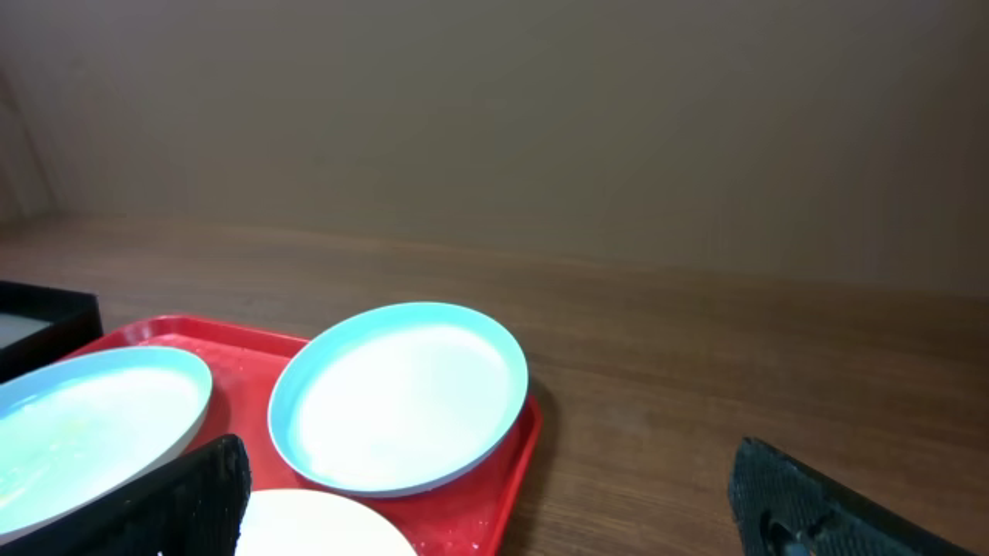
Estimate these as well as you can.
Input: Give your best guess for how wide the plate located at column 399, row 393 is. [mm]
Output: 181 mm
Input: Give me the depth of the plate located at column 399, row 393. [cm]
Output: 38.5 cm
